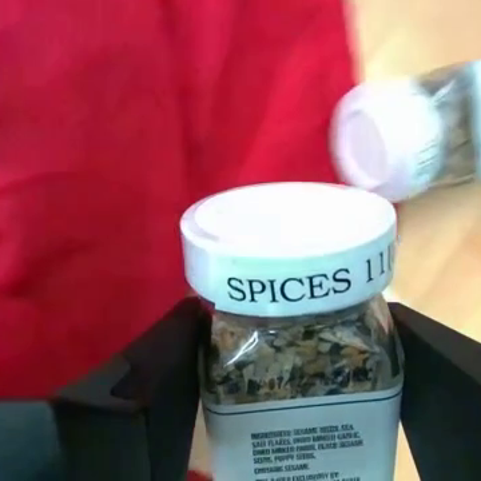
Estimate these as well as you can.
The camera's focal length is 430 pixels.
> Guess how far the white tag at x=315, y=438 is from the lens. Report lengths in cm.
8.7
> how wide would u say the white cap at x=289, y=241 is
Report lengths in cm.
4.1
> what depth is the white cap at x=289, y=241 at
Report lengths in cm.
8.1
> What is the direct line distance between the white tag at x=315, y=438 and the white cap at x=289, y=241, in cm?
4.1
